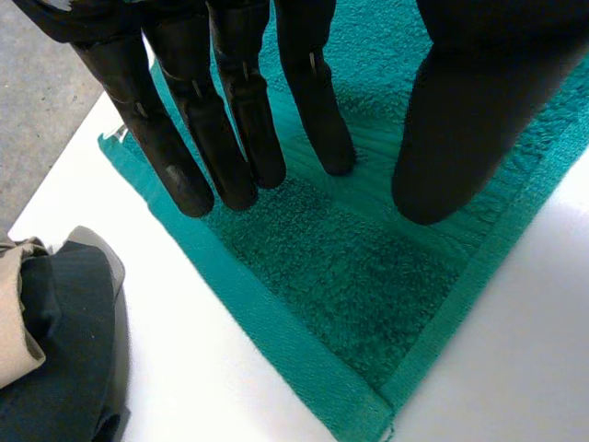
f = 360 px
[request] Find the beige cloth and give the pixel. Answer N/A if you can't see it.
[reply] (14, 314)
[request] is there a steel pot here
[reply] no
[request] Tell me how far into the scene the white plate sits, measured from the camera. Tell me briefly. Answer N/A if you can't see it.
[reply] N/A
